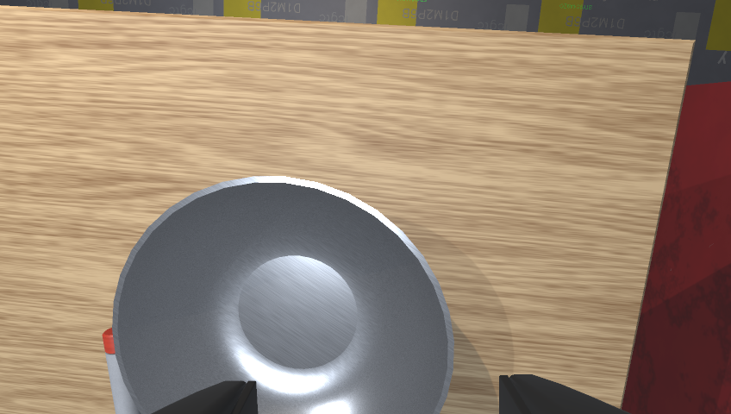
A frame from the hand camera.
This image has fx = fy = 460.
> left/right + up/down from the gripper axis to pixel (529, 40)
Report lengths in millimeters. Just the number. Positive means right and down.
(81, -120)
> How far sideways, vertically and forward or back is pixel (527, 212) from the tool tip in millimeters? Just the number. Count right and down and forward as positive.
(86, -29, 150)
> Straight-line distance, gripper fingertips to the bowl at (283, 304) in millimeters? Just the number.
174
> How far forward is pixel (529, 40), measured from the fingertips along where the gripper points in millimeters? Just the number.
142
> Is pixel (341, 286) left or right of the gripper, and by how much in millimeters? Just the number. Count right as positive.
-19
